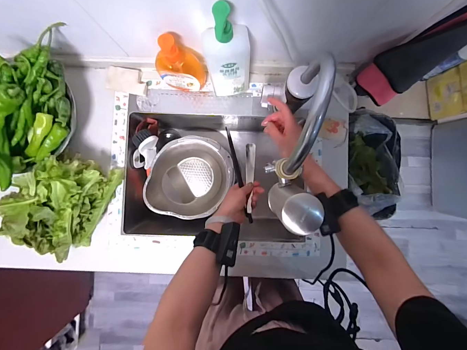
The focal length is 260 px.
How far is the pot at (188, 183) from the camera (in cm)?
76.0
